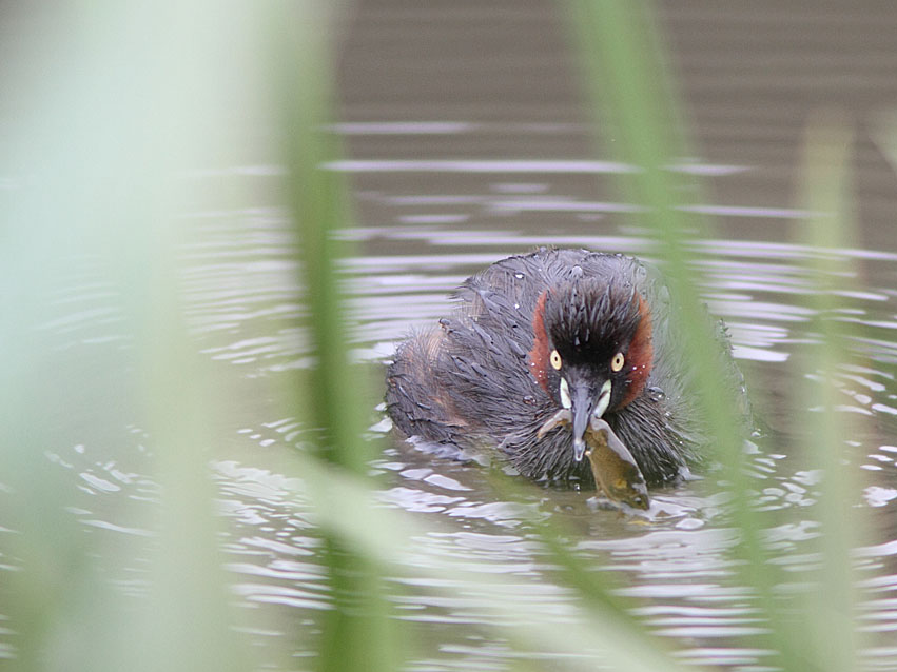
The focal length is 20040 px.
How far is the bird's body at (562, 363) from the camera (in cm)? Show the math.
Opposite edges: (387, 366), (683, 366)
Actual size: about 9.2 cm
Size in pixels = 683 - 387 = 296 px
Depth = focal length * actual size / size in pixels = 20040 * 9.2 / 296 = 622.9 cm
